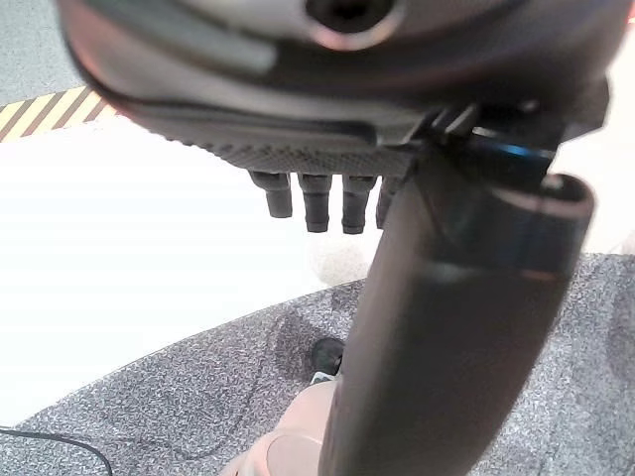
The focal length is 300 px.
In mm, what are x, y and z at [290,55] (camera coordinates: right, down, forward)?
(-7, -32, 49)

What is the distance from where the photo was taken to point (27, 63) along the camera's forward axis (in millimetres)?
596

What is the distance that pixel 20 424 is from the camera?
0.47 meters

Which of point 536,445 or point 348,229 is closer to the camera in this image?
point 348,229

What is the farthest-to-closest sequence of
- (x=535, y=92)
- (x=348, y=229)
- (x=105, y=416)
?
(x=105, y=416) → (x=348, y=229) → (x=535, y=92)

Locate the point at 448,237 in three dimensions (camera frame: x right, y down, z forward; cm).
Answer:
(2.2, -0.3, 5.6)

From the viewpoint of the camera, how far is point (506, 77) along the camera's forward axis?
0.05 metres

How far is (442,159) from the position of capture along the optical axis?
2.32 inches

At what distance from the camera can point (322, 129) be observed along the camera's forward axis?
0.06m

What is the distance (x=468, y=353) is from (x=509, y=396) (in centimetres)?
1.4

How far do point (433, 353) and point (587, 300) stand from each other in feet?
2.09

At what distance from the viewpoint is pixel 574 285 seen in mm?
531

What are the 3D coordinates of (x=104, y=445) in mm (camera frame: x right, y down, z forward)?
(-353, 302, 469)

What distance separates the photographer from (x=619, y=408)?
50.1cm

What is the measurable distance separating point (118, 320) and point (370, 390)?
22.36 inches

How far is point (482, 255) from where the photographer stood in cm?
5.4

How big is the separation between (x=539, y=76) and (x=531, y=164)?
0.048 ft

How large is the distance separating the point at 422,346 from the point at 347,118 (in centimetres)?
4.8

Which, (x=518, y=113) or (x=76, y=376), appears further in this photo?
(x=76, y=376)

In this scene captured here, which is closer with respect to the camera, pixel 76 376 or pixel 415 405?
pixel 415 405

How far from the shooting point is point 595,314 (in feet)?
1.72

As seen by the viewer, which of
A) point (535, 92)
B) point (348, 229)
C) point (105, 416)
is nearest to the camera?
point (535, 92)

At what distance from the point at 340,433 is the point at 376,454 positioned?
1.3 centimetres
